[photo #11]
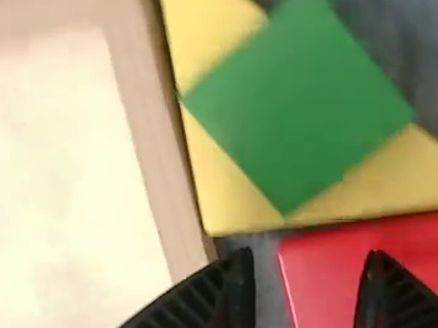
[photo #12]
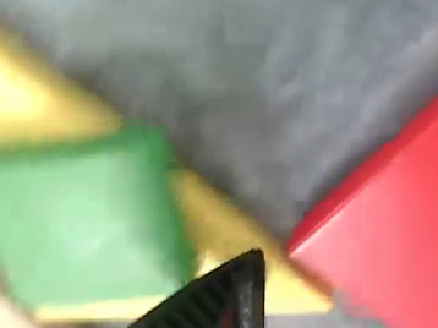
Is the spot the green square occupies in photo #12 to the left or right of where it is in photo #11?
left

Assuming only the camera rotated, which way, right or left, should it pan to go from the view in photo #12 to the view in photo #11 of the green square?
left

